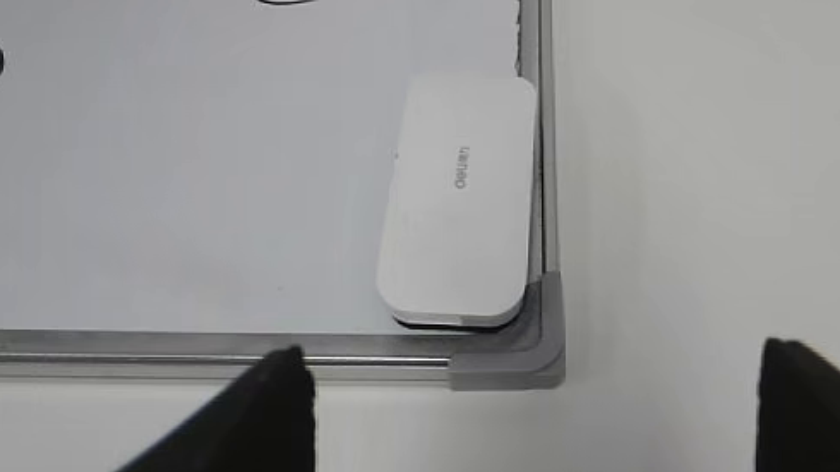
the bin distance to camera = not in this picture
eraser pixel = (456, 199)
